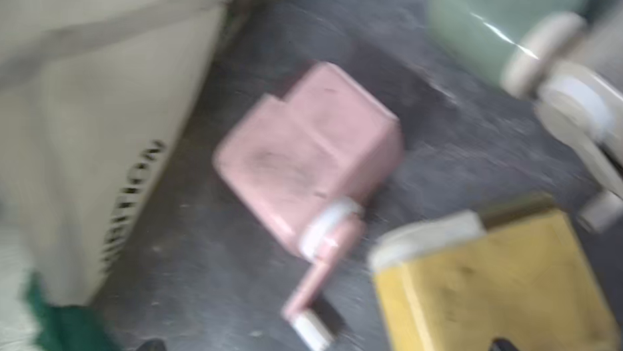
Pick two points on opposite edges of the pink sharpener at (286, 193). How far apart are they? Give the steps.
Physical span ≈ 7.7 cm
Endpoints: (215, 167), (363, 223)
Span in pixels = √((363 − 215)² + (223 − 167)²) = 158 px
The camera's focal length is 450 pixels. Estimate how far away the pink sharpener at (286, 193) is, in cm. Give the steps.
Distance = focal length × physical span / span in pixels = 450 × 7.7 / 158 = 21.9 cm
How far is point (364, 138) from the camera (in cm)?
21.2
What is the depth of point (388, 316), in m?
0.194
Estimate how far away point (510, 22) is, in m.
0.219
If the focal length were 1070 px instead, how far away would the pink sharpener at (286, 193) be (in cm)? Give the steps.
Distance = focal length × physical span / span in pixels = 1070 × 7.7 / 158 = 52.1 cm
